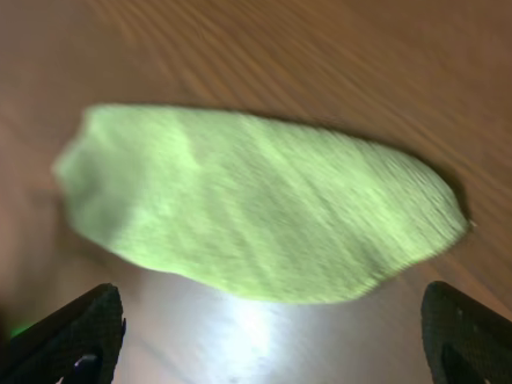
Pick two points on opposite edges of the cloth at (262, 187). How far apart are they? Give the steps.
True size ≈ 13.9 cm
Opposite edges: (241, 296), (276, 121)
Size in pixels = √((276 − 241)² + (296 − 121)²) = 178 px
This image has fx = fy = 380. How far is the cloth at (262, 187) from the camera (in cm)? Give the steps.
Distance = focal length × true size ÷ size in pixels = 380 × 13.9 ÷ 178 = 29.7 cm
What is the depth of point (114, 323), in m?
0.091
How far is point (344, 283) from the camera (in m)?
0.250
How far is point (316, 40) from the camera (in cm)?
29.7
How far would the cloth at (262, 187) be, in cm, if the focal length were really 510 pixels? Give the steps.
Distance = focal length × true size ÷ size in pixels = 510 × 13.9 ÷ 178 = 39.8 cm
